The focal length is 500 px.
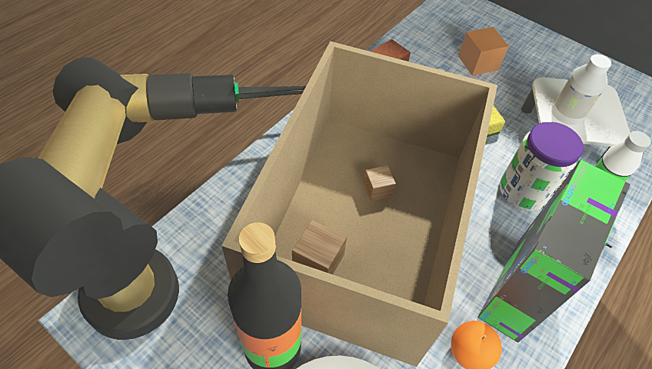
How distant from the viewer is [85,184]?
0.52 meters

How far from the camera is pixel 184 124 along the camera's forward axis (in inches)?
69.74

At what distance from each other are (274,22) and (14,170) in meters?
1.78

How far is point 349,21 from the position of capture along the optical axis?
2148 mm

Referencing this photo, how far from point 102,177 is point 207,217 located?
0.714 feet

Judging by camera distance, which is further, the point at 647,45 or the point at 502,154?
the point at 647,45

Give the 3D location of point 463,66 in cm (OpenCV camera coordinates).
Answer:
(27.7, -23.9, 100.1)

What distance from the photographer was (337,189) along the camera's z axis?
0.81 m

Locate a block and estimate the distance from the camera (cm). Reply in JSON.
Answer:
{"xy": [320, 247], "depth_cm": 68.5}

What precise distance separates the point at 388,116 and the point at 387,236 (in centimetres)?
20.9

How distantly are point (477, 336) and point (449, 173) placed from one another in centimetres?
30.2

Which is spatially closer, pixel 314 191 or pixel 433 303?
pixel 433 303

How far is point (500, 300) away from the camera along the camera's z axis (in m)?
0.63

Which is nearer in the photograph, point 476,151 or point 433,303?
point 433,303

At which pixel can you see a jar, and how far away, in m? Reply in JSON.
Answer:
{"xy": [540, 165], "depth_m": 0.717}

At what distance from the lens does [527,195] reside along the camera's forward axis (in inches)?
30.41

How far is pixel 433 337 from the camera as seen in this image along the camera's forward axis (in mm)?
560

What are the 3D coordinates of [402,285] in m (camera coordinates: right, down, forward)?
(0.111, 0.147, 0.719)

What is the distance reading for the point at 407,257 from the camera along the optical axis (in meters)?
0.74
